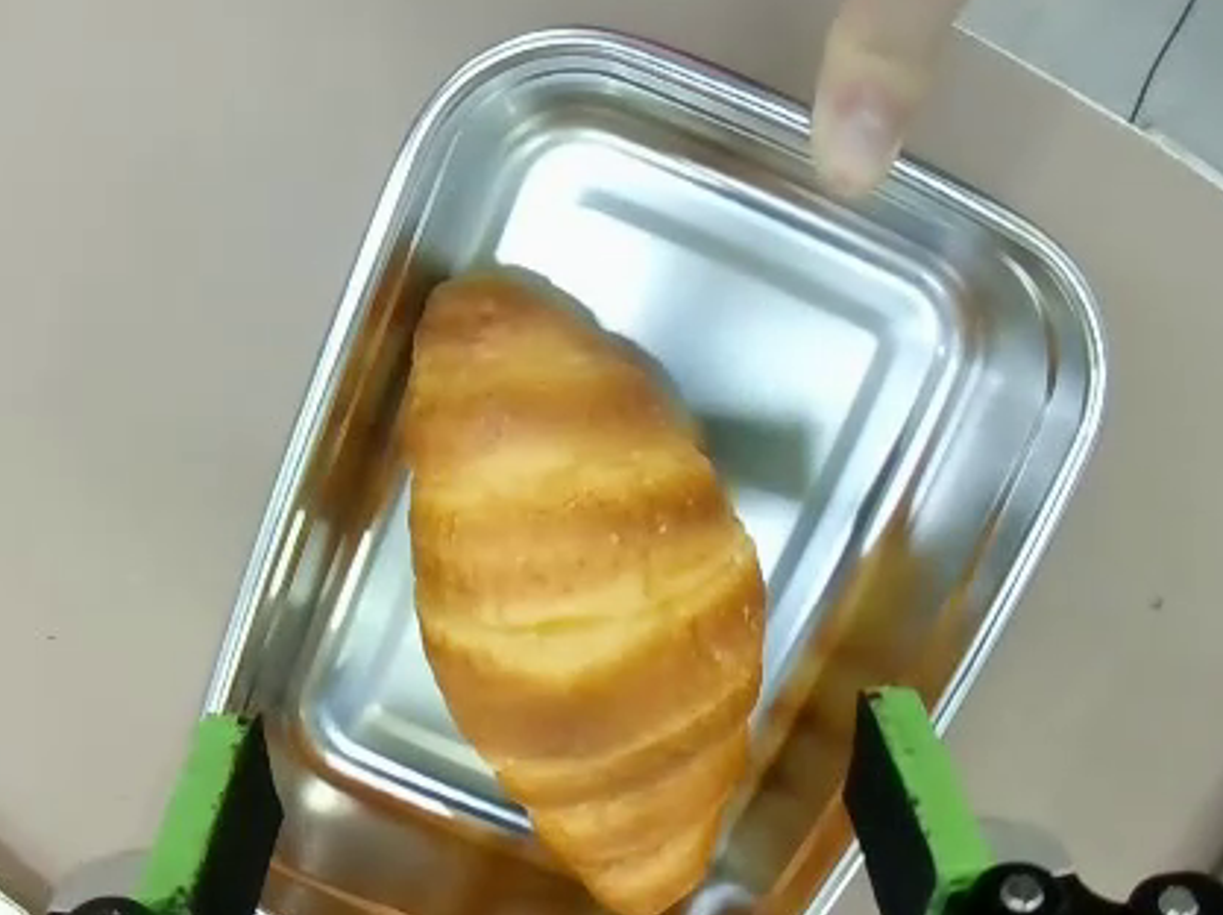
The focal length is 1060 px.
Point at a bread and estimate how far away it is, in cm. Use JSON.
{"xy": [585, 564], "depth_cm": 18.8}
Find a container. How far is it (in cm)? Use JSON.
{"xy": [887, 365], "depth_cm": 21.6}
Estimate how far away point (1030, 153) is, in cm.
20.6
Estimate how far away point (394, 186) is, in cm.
16.5
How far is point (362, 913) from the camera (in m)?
0.213
